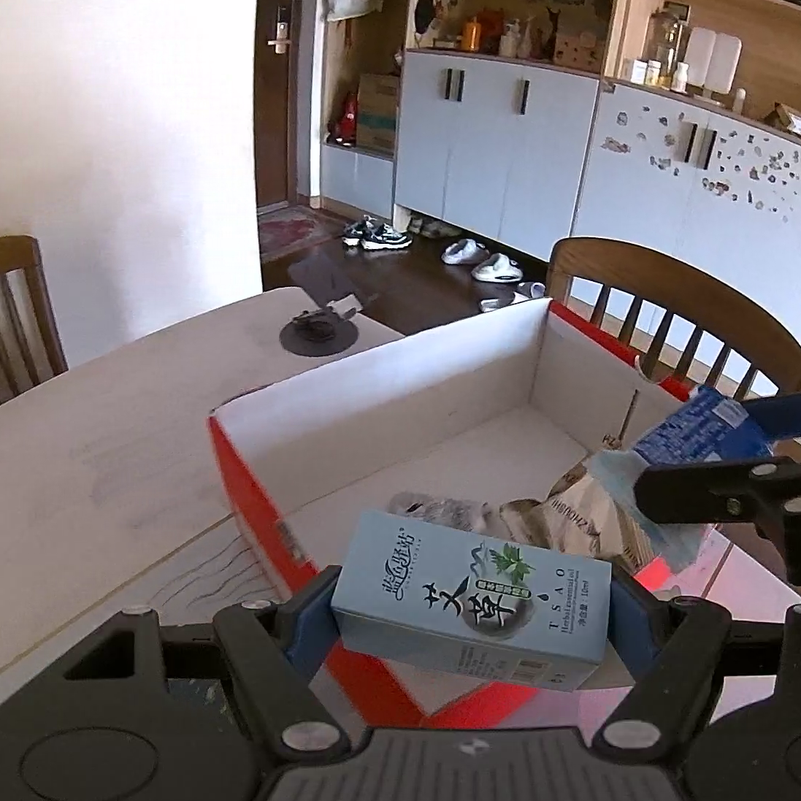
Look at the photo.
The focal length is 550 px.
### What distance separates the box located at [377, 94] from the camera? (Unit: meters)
2.243 m.

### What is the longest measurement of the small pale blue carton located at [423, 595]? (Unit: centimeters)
6.4 cm.

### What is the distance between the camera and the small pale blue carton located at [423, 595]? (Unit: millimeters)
123 mm.

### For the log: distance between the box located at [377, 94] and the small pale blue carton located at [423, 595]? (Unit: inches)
109.4 in.

